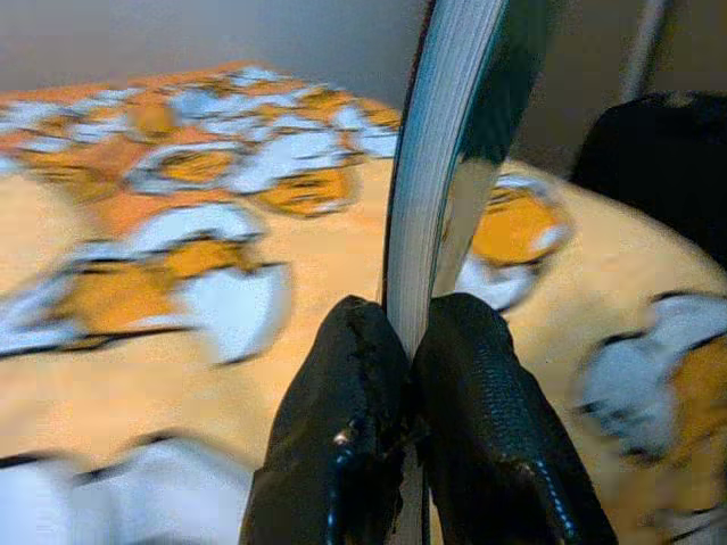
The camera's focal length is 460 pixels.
### Can you tell how far the thin book at (x=455, y=148) is from the camera?
~7.0 centimetres.

### Can you tell how far the spot at (x=661, y=349) is from the camera?
~37.6 centimetres.

### Can you tell how far the spot at (x=17, y=112) is from the camera?
~92.6 centimetres.

### Can you tell how far the spot at (x=519, y=397) is from the camera?
~6.4 centimetres.

### Can you tell how far the spot at (x=173, y=348) is from the camera?
~31.7 centimetres.

### Can you tell how far the spot at (x=639, y=409) is from the camera?
~35.8 centimetres.

